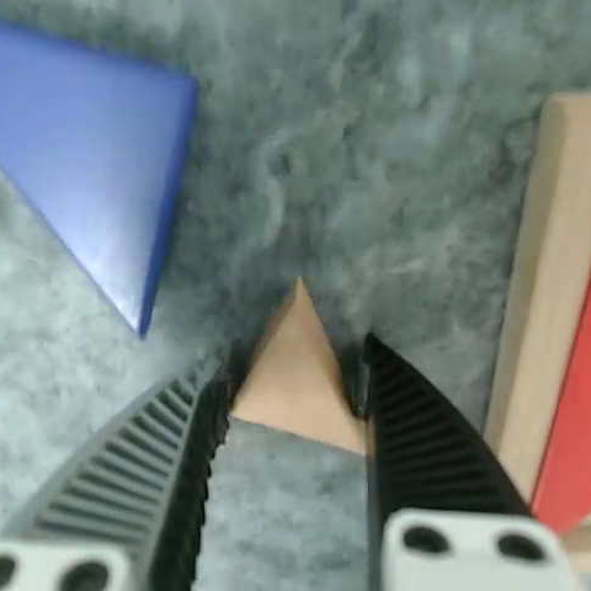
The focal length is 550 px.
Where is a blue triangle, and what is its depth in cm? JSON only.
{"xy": [84, 126], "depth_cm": 8.3}
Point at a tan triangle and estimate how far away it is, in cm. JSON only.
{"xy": [292, 388], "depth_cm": 10.7}
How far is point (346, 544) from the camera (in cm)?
14.3
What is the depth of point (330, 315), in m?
0.108
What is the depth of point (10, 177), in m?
0.087
